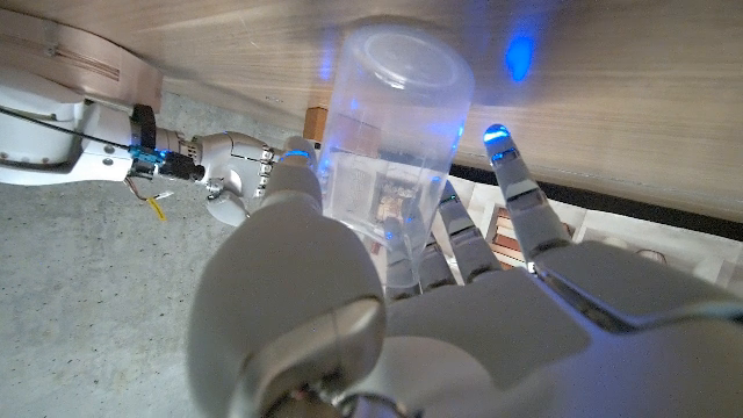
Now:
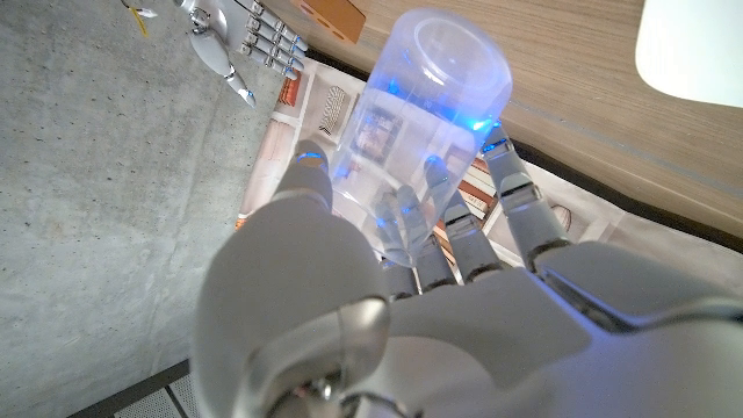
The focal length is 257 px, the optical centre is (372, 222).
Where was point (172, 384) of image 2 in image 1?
out of view
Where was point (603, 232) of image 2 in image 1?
[720, 272]
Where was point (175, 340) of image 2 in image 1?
out of view
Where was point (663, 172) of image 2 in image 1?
out of view
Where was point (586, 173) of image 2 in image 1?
[671, 207]
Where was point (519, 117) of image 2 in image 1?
[574, 178]
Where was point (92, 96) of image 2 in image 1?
[140, 248]
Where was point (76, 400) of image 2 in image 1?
out of view
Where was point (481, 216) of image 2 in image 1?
hidden
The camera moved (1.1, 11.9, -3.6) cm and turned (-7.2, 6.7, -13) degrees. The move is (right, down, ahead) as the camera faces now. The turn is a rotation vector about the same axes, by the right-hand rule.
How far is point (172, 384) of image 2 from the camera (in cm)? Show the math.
Same point in image 1: out of view, so can't triangulate
Depth ≈ 127.6 cm
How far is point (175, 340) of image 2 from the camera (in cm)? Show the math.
Same point in image 1: out of view, so can't triangulate
Depth ≈ 127.3 cm
